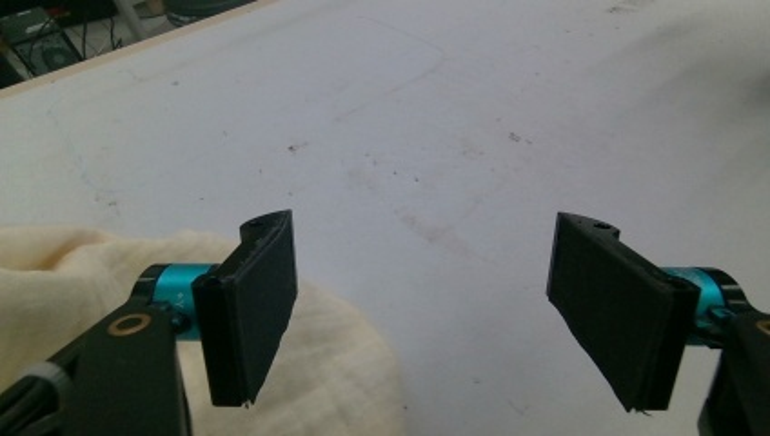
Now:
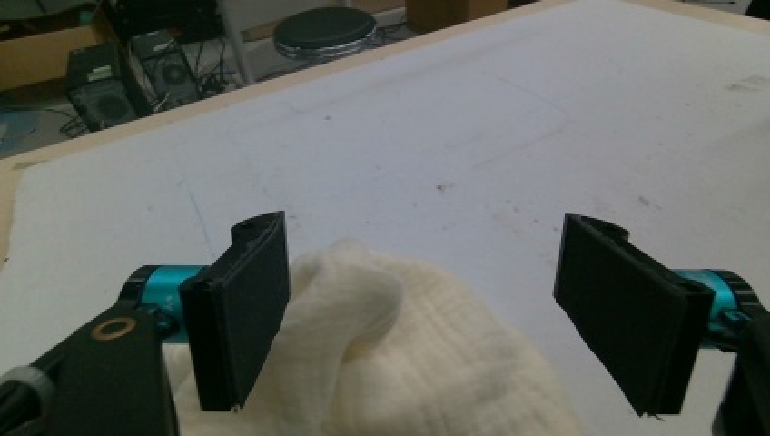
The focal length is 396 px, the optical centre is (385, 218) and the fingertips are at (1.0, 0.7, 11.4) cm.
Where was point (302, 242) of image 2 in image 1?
[120, 231]
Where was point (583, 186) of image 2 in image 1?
[452, 128]
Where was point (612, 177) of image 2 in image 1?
[484, 114]
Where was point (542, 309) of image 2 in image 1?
[393, 276]
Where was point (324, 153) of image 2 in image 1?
[163, 124]
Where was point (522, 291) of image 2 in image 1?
[370, 256]
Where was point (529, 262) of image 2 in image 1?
[382, 221]
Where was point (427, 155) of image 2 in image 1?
[283, 113]
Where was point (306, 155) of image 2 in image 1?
[141, 129]
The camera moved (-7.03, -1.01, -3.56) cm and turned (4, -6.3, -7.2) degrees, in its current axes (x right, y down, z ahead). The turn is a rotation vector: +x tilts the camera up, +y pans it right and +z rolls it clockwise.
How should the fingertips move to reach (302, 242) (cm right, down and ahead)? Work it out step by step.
Match in image 1: (120, 231)
Lens distortion: small
With the camera's turn undone = (120, 231) rotated by (-4, 6.3, 7.2) degrees = (177, 228)
Parallax in x = 177 − 302 = -125 px
Pixels from centre = 177 − 385 = -208 px
Depth = (focal length × move right − pixels from centre × move ahead) ÷ parallax = (396 × (-7.03) − (-208) × (-3.56)) ÷ (-125) = (-2783.88 − 740.48) ÷ (-125) = -3524.36 ÷ (-125) = 28.2 cm
Right of the camera = (x − centre x) × depth ÷ focal length = (302 − 385) × 28.2 ÷ 396 = -5.9 cm
Down from the camera = (y − centre y) × depth ÷ focal length = (242 − 218) × 28.2 ÷ 396 = 1.7 cm
From the fingertips = (right, down, depth) − fingertips = (-5.9, 1.7, 28.2) − (1.0, 0.7, 11.4) = (-6.9, 1.0, 16.8) cm
If I closed now, would that point be between the fingertips? no
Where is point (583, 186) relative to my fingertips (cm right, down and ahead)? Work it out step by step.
Match in image 1: (452, 128)
Lens distortion: small
With the camera's turn undone = (452, 128) rotated by (-4, 6.3, 7.2) degrees = (506, 167)
Parallax in x = 506 − 583 = -77 px
Pixels from centre = 506 − 385 = 121 px
Depth = (focal length × move right − pixels from centre × move ahead) ÷ parallax = (396 × (-7.03) − 121 × (-3.56)) ÷ (-77) = (-2783.88 − (-430.76)) ÷ (-77) = -2353.12 ÷ (-77) = 30.6 cm
Right of the camera ≈ 15.5 cm
Down from the camera ≈ -2.5 cm
From the fingertips = (right, down, depth) − fingertips = (15.5, -2.5, 30.6) − (1.0, 0.7, 11.4) = (14.5, -3.2, 19.2) cm
If I closed now, would that point be between the fingertips? no
